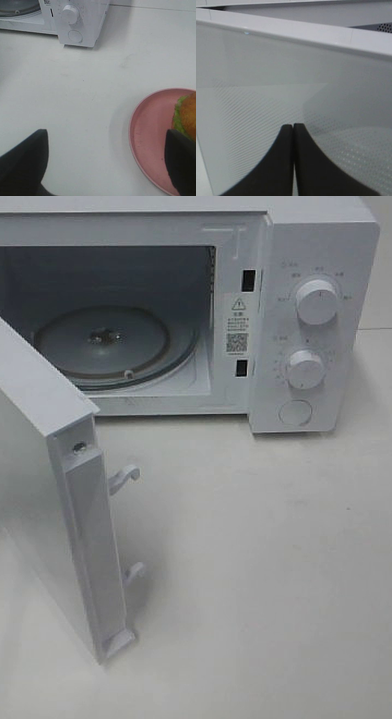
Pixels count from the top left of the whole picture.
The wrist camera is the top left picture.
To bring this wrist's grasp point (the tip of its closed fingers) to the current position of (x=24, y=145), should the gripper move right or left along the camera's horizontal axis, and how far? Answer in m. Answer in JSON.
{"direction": "left", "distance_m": 0.039}

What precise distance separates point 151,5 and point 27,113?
1.682ft

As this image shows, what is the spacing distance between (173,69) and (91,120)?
0.765 feet

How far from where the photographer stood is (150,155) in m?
0.340

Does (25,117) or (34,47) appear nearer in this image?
(25,117)

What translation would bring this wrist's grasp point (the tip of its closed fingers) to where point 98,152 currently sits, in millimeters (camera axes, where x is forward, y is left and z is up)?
(238, 4, -67)

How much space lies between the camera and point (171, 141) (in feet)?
0.362

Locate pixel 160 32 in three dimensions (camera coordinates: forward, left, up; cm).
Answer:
(56.4, -17.7, 18.6)

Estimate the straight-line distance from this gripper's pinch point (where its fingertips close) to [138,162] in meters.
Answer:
0.219

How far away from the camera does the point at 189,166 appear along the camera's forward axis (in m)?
0.092

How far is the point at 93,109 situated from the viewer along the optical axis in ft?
1.357

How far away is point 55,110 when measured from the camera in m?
0.417

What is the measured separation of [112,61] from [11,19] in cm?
28.0

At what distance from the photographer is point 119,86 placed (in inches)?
17.59

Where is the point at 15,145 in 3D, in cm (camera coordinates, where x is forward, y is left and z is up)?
(37.6, 14.6, -8.4)

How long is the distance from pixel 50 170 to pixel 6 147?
0.094m

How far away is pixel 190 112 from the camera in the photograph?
27.2 centimetres

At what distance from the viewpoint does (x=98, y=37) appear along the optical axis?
21.97 inches

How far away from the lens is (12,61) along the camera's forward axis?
51.3 centimetres

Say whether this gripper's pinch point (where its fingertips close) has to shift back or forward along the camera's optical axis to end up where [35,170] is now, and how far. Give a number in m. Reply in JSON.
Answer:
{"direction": "back", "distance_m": 0.020}

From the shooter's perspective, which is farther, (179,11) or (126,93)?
(179,11)

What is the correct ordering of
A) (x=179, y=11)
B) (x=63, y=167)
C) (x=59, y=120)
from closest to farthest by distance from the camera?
(x=63, y=167) < (x=59, y=120) < (x=179, y=11)

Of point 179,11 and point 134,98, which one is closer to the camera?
point 134,98

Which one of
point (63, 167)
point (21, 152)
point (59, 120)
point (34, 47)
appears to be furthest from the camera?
point (34, 47)

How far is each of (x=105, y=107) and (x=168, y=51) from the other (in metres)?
0.240

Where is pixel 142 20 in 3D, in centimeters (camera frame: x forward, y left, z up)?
(60.3, -13.6, 23.5)

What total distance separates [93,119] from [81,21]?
8.91 inches
